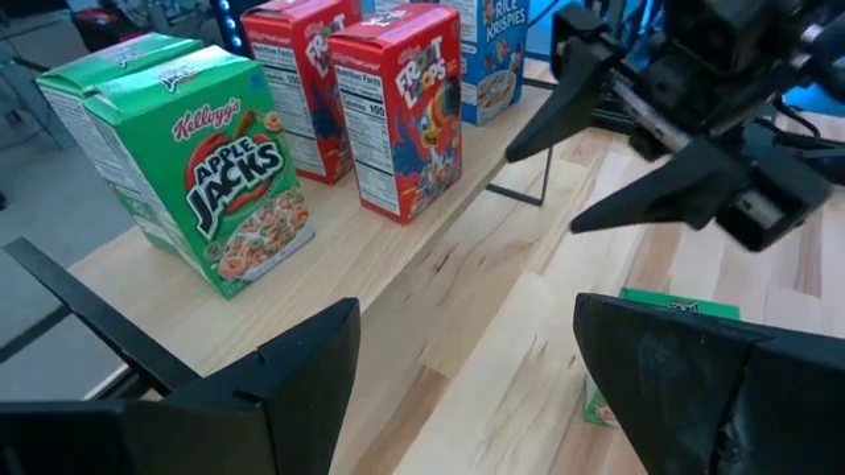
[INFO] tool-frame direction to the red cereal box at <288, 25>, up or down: up
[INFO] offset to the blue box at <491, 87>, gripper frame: right 46 mm / up 54 mm / forward 302 mm
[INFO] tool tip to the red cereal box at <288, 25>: 228 mm
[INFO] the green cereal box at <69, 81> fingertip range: 237 mm
